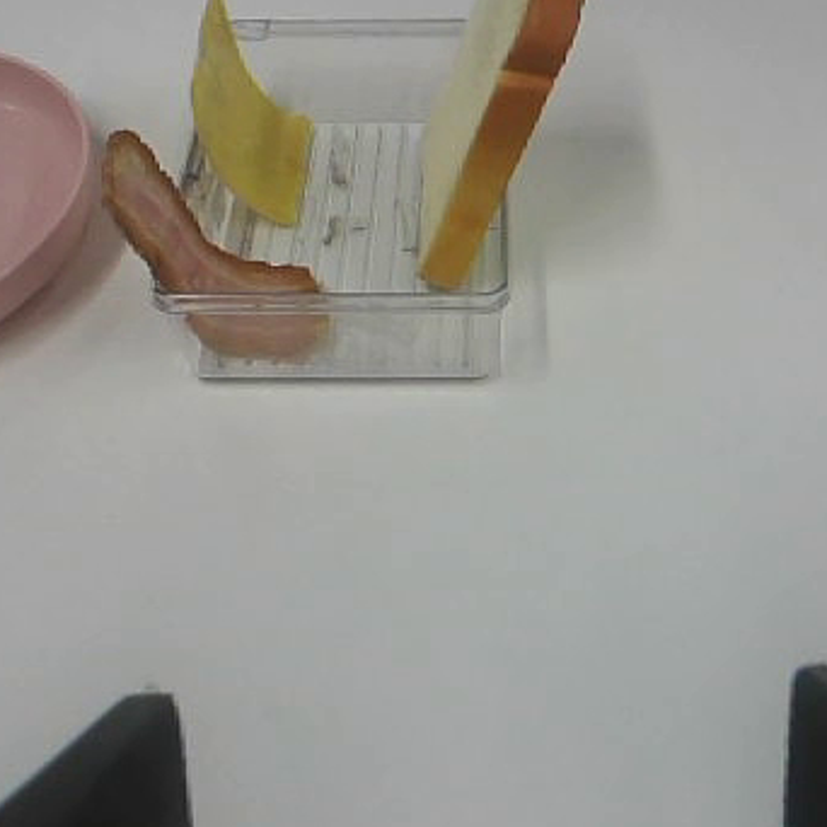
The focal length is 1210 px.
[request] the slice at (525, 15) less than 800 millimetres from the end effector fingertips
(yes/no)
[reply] Yes.
